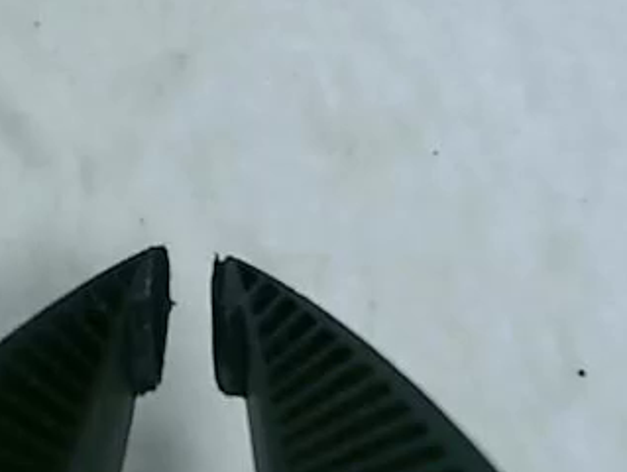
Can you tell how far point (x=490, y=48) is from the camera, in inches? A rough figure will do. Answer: About 7 inches from the camera.
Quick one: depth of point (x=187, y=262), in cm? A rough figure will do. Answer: Maybe 16 centimeters.
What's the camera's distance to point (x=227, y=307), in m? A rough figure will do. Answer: I'd say 0.12 meters.
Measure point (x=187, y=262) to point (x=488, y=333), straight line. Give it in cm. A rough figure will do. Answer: Roughly 5 centimeters.
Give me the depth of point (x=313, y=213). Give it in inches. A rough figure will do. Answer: I'd say 6 inches.
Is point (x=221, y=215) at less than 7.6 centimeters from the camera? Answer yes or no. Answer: No
